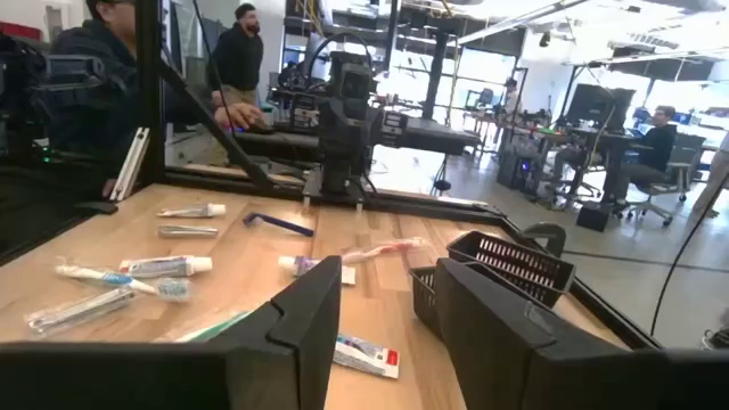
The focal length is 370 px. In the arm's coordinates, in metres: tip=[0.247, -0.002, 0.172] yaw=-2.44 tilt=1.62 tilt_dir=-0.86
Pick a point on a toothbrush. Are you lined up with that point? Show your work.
Toothbrush: pixel (171, 289)
Spot straight below the gripper: below the picture
Gap right in the picture: about -0.182 m
Gap up in the picture: about 0.242 m
Picture right, in the arm's axes = (cos(yaw), sin(yaw)) = (cos(-2.44), sin(-2.44)) = (-0.764, -0.645)
Picture up, in the arm's axes = (-sin(yaw), cos(yaw)) = (0.645, -0.764)
Move = gap right * picture right + gap up * picture up = -0.182 * (-0.764, -0.645) + 0.242 * (0.645, -0.764) = (0.295, -0.067) m
Target = tip + move = (0.247, -0.002) + (0.295, -0.067) = (0.542, -0.069) m
Distance to move = sqrt(0.295^2 + (-0.067)^2) = 0.303 m
Lined up (within 0.02 m)? 0.303 >= 0.02, so no
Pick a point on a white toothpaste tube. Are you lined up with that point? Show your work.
White toothpaste tube: pixel (175, 267)
Spot straight below the gripper: below the picture
Gap right in the picture: about -0.200 m
Gap up in the picture: about 0.290 m
Picture right, in the arm's axes = (cos(yaw), sin(yaw)) = (cos(-2.44), sin(-2.44)) = (-0.764, -0.645)
Picture up, in the arm's axes = (-sin(yaw), cos(yaw)) = (0.645, -0.764)
Move = gap right * picture right + gap up * picture up = -0.200 * (-0.764, -0.645) + 0.290 * (0.645, -0.764) = (0.340, -0.093) m
Target = tip + move = (0.247, -0.002) + (0.340, -0.093) = (0.587, -0.095) m
Distance to move = sqrt(0.340^2 + (-0.093)^2) = 0.352 m
Lined up (within 0.02 m)? 0.352 >= 0.02, so no
